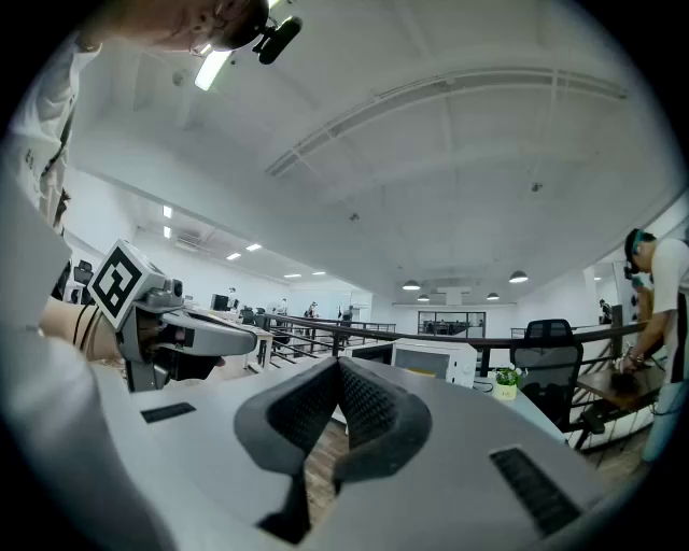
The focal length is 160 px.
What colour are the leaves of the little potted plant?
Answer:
The leaves are green.
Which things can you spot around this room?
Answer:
I can see people, a gripper with a patterned marker cube, an office chair, a small plant, a white boxy appliance, railings and ceiling lights.
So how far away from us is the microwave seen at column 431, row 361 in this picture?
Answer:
Roughly 79 centimetres
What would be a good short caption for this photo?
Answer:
Gripper's view of a bright workspace
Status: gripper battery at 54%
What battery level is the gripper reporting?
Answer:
54%
